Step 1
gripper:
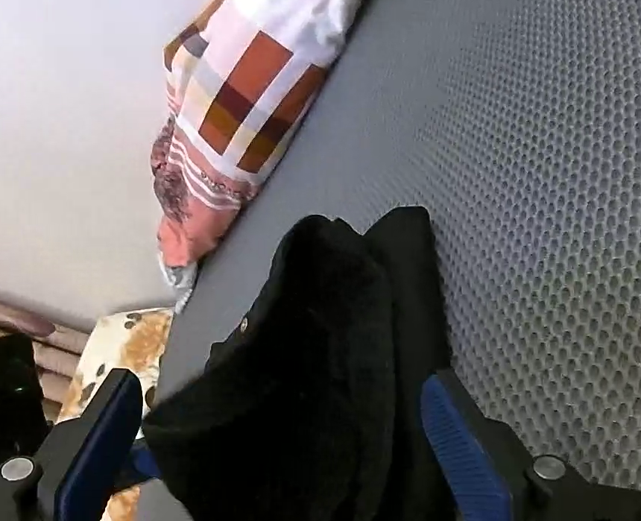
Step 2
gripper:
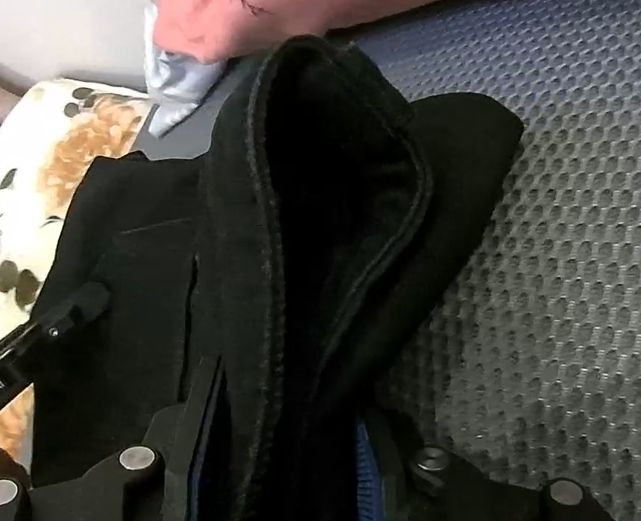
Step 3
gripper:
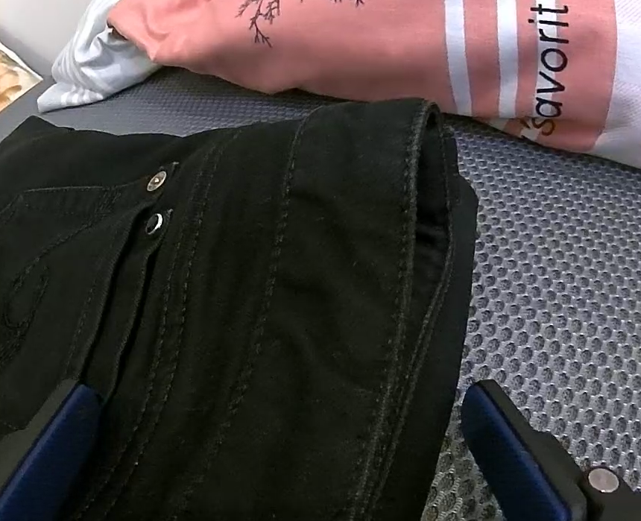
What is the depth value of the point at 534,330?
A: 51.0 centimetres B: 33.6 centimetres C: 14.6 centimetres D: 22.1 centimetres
C
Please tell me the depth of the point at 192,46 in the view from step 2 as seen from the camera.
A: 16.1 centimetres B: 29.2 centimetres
B
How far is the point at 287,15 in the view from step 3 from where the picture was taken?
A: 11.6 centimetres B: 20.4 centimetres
B
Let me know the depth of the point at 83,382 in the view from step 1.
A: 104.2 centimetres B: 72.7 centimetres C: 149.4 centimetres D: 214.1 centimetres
A
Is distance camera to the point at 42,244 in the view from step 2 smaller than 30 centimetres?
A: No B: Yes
A
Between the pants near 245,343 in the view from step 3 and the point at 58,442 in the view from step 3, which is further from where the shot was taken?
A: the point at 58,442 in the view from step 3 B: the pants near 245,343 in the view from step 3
B
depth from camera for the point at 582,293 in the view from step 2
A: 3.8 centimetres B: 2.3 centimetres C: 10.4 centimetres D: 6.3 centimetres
C
